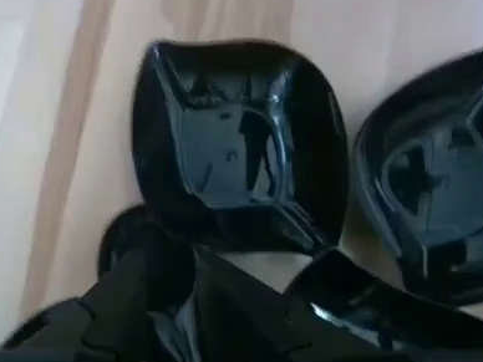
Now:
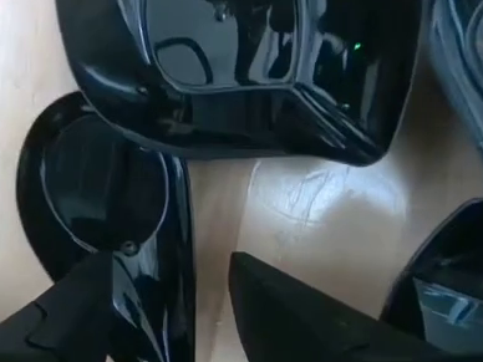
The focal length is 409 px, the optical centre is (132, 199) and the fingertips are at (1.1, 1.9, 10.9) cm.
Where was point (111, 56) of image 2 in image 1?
[166, 181]
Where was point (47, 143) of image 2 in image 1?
[118, 240]
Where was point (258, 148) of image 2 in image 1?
[256, 245]
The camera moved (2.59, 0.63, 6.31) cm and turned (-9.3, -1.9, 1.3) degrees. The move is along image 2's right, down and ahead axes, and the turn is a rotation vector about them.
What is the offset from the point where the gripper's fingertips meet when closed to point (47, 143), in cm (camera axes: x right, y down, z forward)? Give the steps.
In image 1: (118, 240)
Lens distortion: small
Without the rotation = (118, 240) rotated by (9.3, 1.9, -1.3) degrees = (132, 174)
Shift in x = 132 - 47 = 85 px
Pixels from centre = 132 - 132 = 0 px
Depth = (focal length * move right - pixels from centre * move ahead) / shift = (409 * 2.59 - 0 * 6.31) / 85 = (1059.31 - 0) / 85 = 1059.31 / 85 = 12.5 cm
Right of the camera = (x - centre x) * depth / focal length = (47 - 132) * 12.5 / 409 = -2.6 cm
Down from the camera = (y - centre y) * depth / focal length = (143 - 199) * 12.5 / 409 = -1.7 cm
From the fingertips = (right, down, depth) - fingertips = (-2.6, -1.7, 12.5) - (1.1, 1.9, 10.9) = (-3.7, -3.6, 1.6) cm
Between the fingers? no
